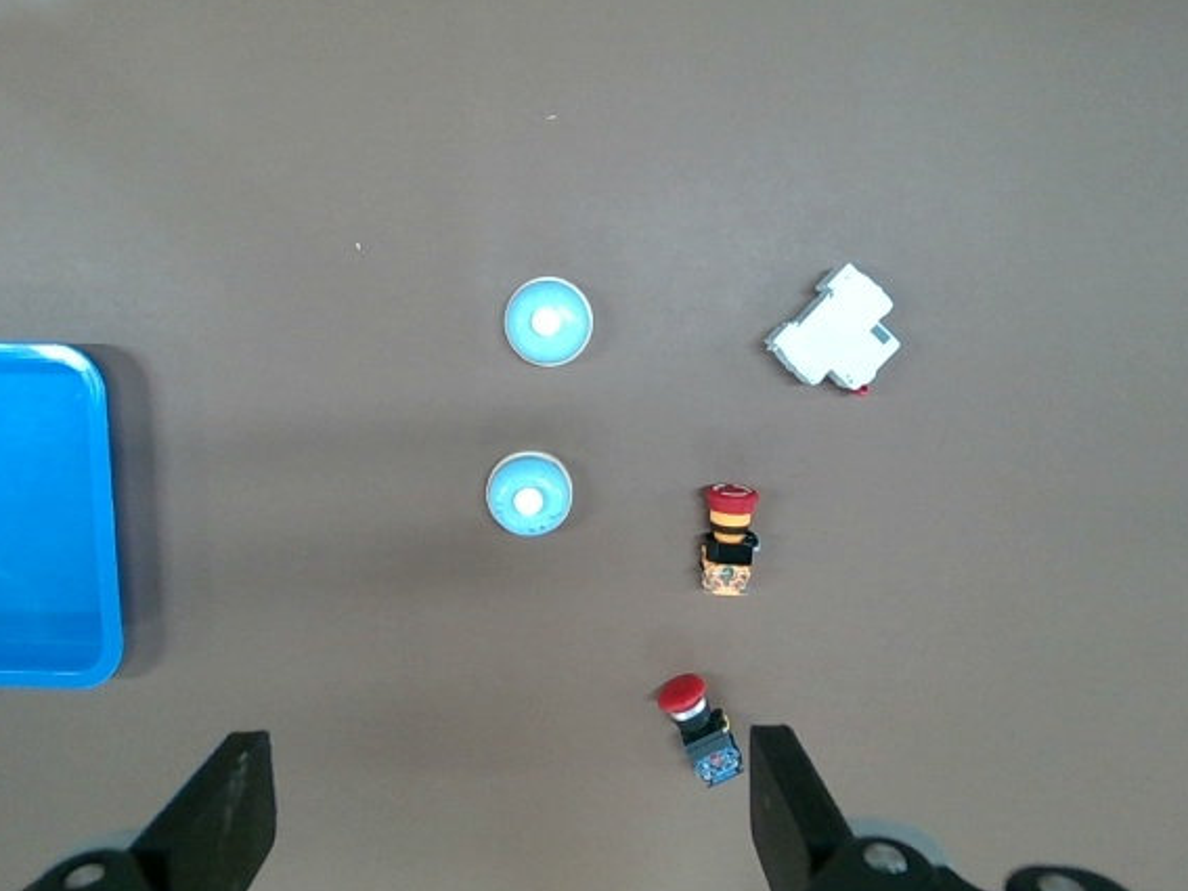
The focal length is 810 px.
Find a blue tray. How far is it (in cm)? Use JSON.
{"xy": [3, 539], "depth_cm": 63.5}
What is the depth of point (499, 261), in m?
0.59
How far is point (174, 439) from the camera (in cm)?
61.9
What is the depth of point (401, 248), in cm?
59.3
